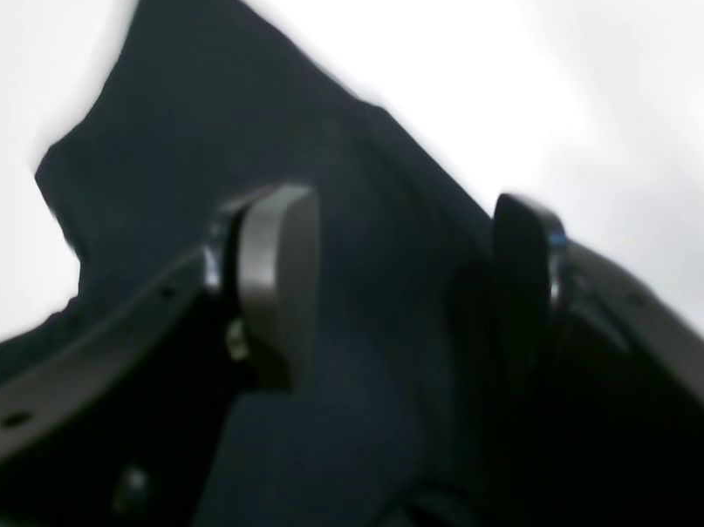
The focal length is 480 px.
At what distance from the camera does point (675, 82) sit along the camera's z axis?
0.573 feet

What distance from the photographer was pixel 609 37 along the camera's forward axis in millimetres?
185

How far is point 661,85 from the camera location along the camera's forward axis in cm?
17.7

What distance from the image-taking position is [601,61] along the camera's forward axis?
0.611 feet

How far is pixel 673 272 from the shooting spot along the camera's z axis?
17.6 centimetres

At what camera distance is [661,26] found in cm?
17.7

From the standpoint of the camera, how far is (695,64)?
0.172 m

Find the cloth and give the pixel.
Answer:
(190,115)
